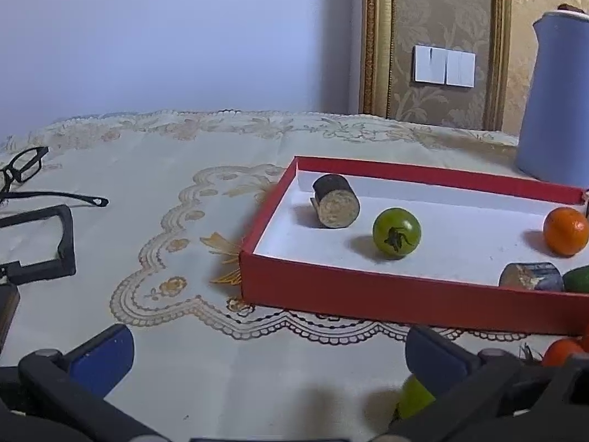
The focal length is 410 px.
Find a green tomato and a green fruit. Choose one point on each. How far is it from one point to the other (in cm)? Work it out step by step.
Green tomato: pixel (397, 230), depth: about 26.7 cm
Green fruit: pixel (588, 278), depth: about 20.8 cm
Gap in the image plane: about 12.5 cm
Depth gap = 26.7 - 20.8 = 5.9 cm
Distance = sqrt(gap in the image plane^2 + depth gap^2) = sqrt(12.5^2 + 5.9^2) = 13.8 cm
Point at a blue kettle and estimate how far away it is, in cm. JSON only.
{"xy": [573, 140], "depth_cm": 40.6}
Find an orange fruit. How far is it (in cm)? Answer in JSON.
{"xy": [566, 228], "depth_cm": 27.2}
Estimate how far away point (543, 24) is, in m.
0.41
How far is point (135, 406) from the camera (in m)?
0.17
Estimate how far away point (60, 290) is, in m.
0.25
